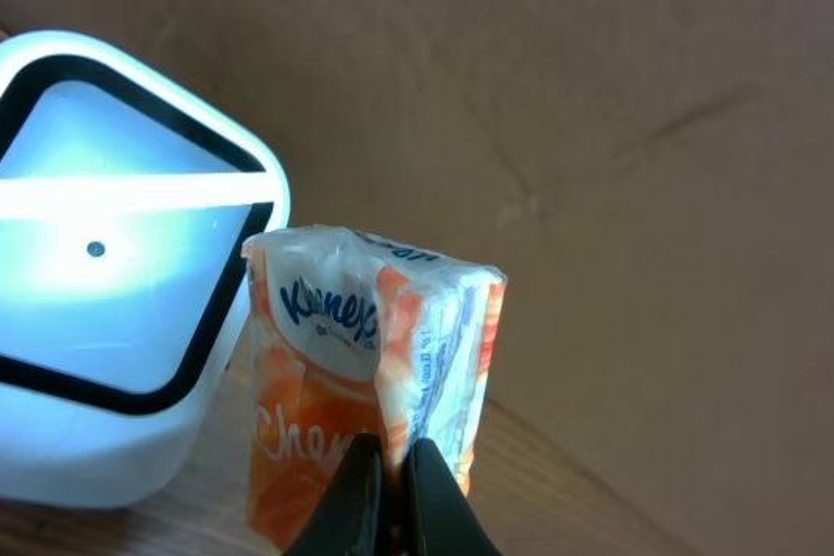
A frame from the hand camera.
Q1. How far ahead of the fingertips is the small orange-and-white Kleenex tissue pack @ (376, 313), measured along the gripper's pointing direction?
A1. Approximately 0.006 m.

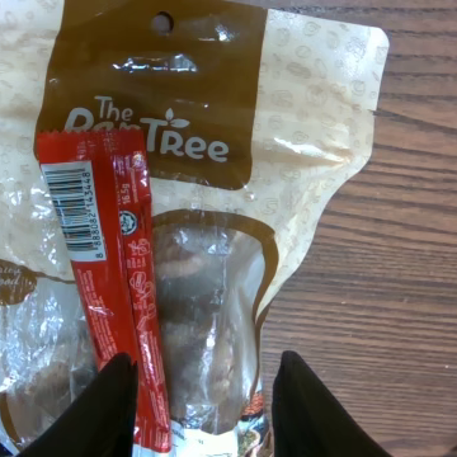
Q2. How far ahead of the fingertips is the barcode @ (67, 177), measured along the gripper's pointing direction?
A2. Approximately 0.052 m.

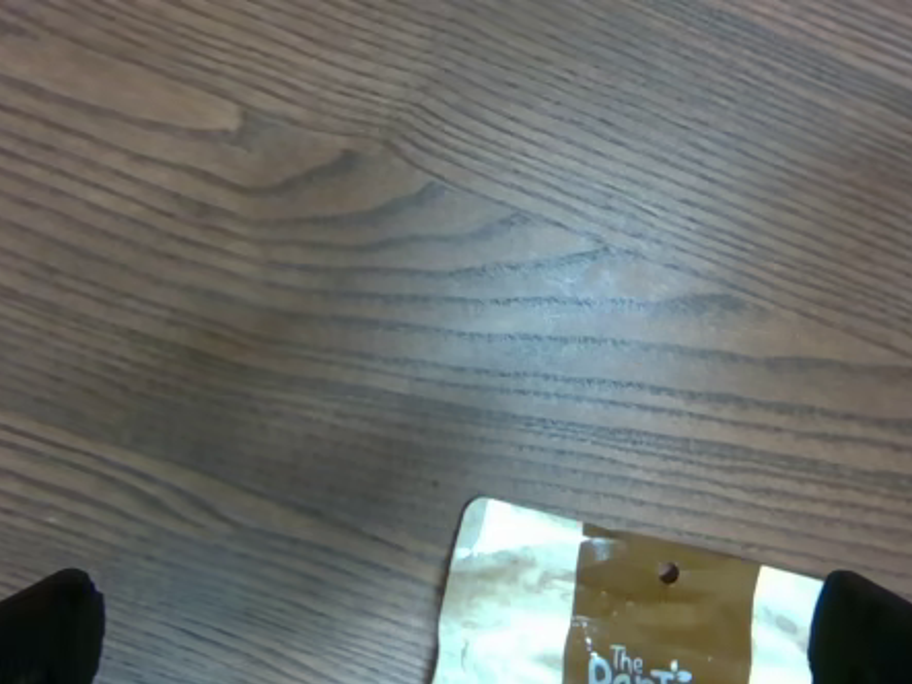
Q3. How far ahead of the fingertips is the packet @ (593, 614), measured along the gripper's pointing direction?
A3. Approximately 0.111 m.

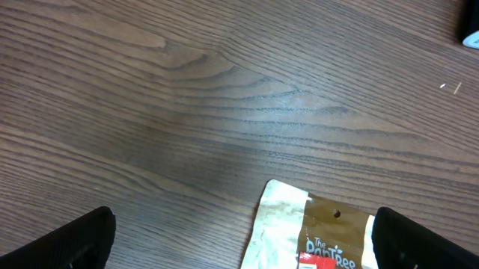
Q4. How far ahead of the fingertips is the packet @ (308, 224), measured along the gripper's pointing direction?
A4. Approximately 0.102 m.

